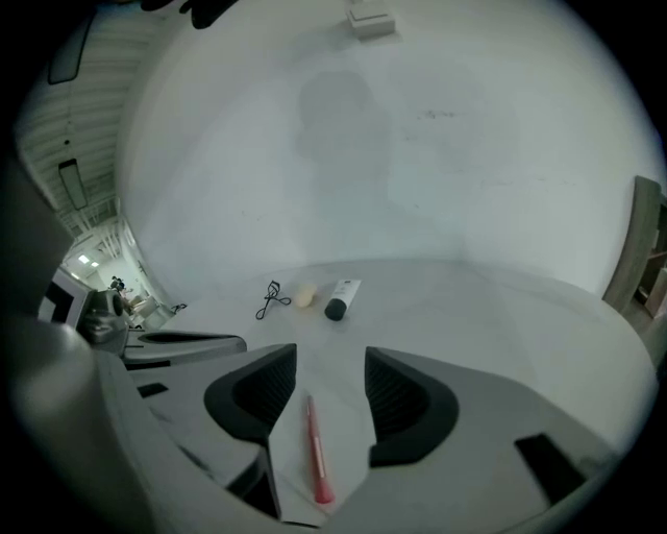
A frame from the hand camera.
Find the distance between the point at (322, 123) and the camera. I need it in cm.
The camera is 27.6 cm from the point at (322, 123).
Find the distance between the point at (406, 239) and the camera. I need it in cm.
The camera is 34.5 cm from the point at (406, 239).
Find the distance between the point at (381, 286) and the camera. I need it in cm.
The camera is 30.2 cm from the point at (381, 286).
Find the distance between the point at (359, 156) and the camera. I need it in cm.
The camera is 29.6 cm from the point at (359, 156).
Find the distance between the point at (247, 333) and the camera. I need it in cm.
The camera is 27.7 cm from the point at (247, 333).
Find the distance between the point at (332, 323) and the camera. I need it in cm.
The camera is 25.3 cm from the point at (332, 323).
